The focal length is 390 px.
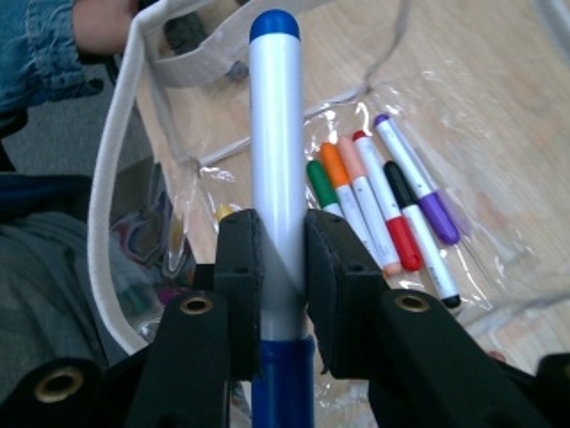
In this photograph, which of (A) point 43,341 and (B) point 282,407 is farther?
(A) point 43,341

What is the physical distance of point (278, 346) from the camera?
4.09 inches

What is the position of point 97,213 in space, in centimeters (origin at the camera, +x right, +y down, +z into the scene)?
(-7.6, 0.0, 14.9)

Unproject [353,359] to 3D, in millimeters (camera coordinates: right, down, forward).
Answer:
(14, 29, 80)

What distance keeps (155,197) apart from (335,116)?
0.632 feet

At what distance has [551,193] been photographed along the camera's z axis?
369mm

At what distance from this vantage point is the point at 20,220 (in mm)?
383

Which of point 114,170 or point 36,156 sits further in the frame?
point 36,156

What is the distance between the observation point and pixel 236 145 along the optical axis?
1.222ft

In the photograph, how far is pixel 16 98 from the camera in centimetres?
37.0

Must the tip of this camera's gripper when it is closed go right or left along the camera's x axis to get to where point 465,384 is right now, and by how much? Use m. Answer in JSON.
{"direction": "right", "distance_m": 0.027}

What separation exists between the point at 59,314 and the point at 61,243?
86 mm

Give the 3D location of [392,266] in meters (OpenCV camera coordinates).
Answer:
(0.088, 0.044, 0.330)

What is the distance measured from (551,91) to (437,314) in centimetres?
42.8

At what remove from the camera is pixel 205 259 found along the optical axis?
34.2 centimetres

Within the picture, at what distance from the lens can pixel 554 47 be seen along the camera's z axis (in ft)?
1.374

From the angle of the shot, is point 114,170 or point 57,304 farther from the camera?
point 57,304

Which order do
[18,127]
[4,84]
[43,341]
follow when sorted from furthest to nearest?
[18,127]
[4,84]
[43,341]

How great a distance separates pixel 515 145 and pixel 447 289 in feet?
0.533

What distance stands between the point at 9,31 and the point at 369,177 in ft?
1.215

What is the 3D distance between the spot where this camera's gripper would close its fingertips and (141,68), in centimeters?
10.8

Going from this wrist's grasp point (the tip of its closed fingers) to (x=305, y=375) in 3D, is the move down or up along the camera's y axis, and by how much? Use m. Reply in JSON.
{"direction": "down", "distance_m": 0.037}

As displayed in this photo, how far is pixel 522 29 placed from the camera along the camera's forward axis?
1.395 ft

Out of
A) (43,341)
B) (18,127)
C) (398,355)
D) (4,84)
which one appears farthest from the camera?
(18,127)

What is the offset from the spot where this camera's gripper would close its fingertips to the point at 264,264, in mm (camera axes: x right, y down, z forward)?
(-4, 8, -2)

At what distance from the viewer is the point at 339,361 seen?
0.080 meters

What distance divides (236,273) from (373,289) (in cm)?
2.7
